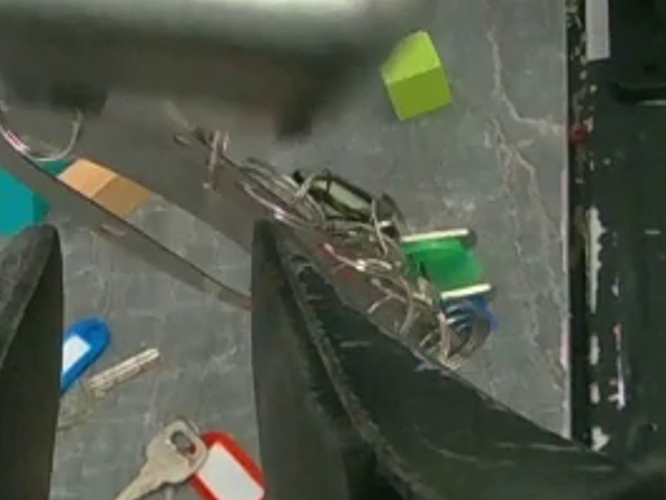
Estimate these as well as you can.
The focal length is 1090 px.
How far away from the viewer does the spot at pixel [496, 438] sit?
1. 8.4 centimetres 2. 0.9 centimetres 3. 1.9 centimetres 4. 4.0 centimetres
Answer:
1.
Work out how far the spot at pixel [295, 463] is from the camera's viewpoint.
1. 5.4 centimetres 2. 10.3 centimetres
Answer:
2.
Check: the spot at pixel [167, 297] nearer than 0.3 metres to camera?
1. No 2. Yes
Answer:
1.
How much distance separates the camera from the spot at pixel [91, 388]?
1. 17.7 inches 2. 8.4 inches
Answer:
1.
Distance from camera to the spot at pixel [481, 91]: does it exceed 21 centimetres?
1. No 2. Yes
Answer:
2.
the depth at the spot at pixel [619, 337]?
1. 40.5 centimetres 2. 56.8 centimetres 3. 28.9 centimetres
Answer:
1.
